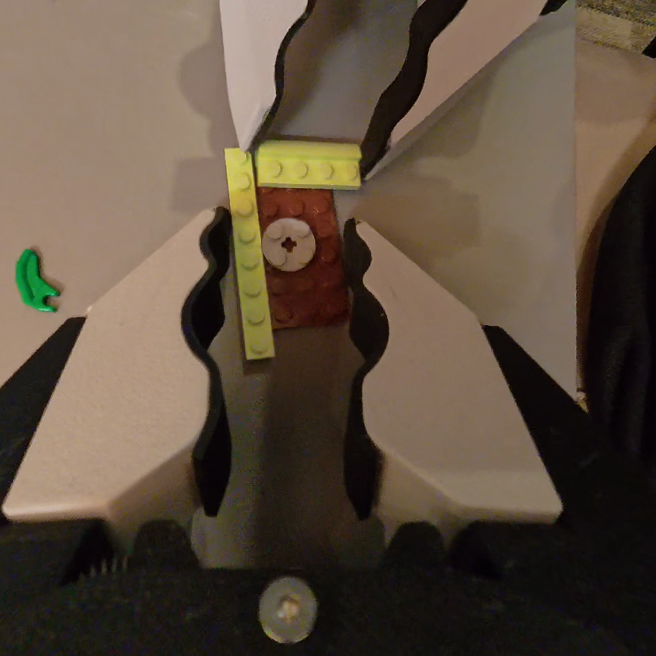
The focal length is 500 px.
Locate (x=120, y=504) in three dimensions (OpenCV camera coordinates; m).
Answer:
(-0.027, 0.022, 0.065)

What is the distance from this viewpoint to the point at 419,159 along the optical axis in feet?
0.545

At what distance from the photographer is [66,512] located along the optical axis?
0.064 m

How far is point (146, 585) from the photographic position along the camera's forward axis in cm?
5.4

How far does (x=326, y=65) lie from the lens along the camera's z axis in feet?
0.533

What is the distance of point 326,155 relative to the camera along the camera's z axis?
149 mm

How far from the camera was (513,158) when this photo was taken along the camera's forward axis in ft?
0.570

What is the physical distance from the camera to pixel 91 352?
0.085 metres

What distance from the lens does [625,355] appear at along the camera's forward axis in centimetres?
17.7

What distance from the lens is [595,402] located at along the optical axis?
7.17 inches

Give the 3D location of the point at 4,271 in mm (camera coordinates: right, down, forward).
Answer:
(-92, -17, 133)

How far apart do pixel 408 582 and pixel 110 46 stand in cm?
16.8

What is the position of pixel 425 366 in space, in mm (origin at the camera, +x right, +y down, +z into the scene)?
(16, 6, 87)
